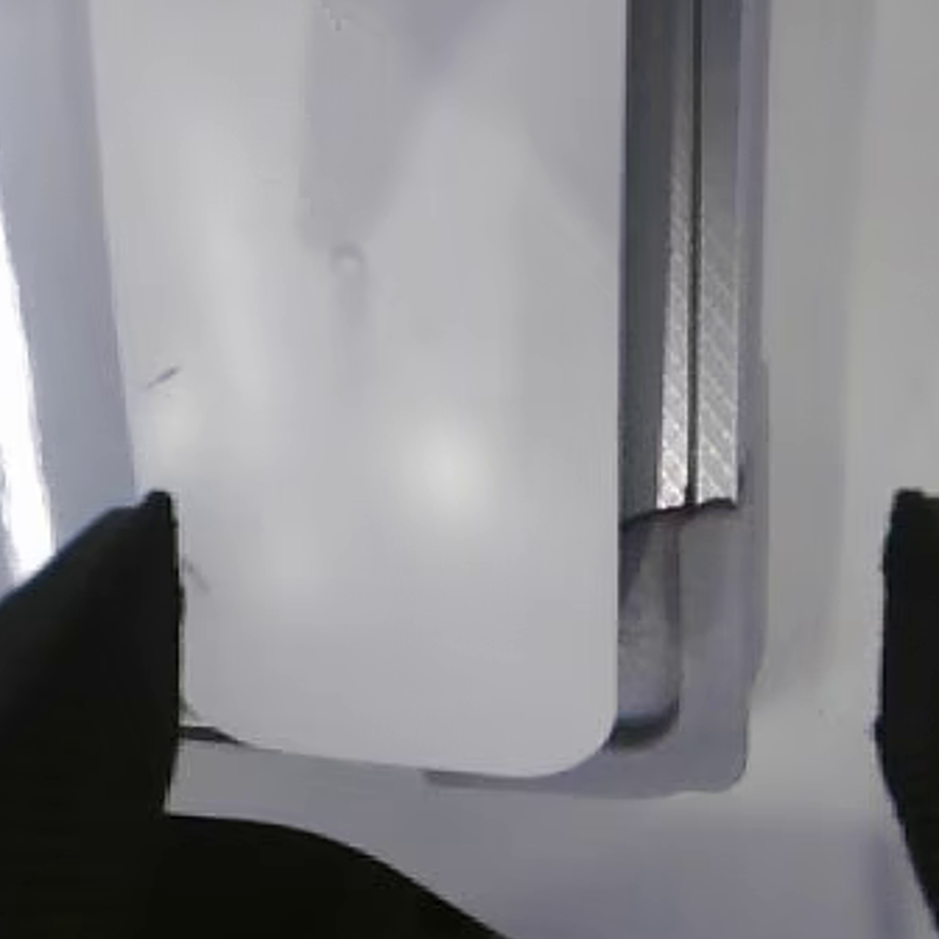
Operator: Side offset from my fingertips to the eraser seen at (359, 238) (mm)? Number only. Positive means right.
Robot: -18
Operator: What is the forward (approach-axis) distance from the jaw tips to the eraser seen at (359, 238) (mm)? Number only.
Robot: 46
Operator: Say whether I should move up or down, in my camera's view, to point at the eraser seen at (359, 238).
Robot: up
